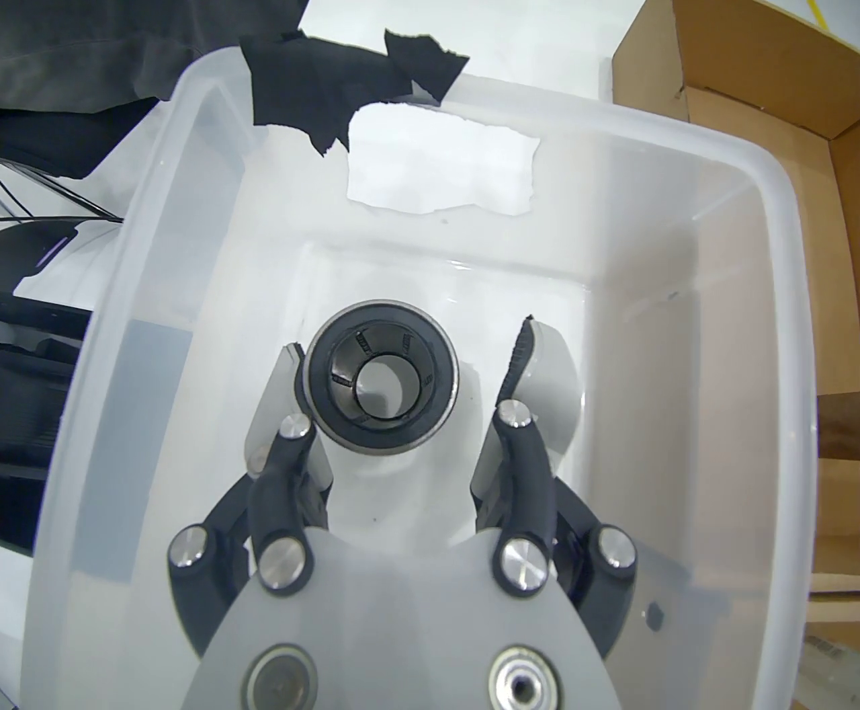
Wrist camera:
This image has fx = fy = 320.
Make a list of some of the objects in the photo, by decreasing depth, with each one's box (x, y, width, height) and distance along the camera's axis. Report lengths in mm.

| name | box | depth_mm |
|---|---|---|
| white paper piece | [13, 220, 107, 91] | 398 |
| clear plastic bin | [22, 49, 794, 661] | 137 |
| white paper piece | [347, 104, 193, 112] | 122 |
| black fabric | [241, 31, 227, 124] | 98 |
| black tape | [384, 30, 85, 73] | 89 |

